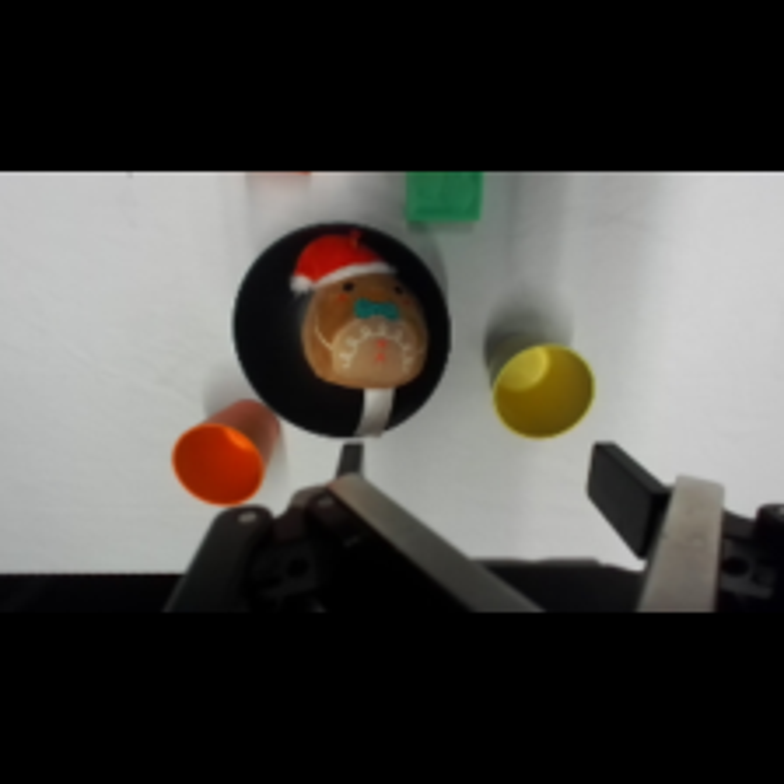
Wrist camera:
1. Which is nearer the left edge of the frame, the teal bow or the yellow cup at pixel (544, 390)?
The teal bow.
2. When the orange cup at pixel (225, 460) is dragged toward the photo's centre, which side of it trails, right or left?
Left.
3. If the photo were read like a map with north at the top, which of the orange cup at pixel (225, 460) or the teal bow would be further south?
The orange cup.
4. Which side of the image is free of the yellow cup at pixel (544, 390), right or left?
Left.
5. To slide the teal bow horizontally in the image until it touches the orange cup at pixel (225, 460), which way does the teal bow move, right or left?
Left.
